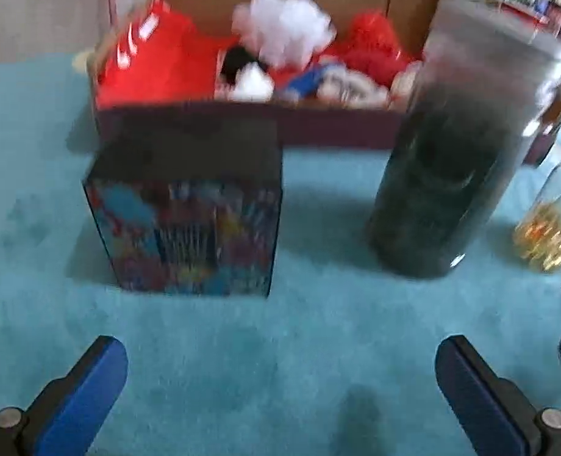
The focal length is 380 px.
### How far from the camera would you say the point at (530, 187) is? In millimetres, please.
257 mm from the camera.

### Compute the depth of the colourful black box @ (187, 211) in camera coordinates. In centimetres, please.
That's 12.5 cm.

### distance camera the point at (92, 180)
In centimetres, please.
It's roughly 11.2 cm from the lens.

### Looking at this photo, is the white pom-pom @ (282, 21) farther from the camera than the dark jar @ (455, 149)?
yes

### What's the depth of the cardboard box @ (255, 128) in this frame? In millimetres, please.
Close to 139 mm.

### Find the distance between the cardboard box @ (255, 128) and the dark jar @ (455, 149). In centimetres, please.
Just about 7.8 cm.

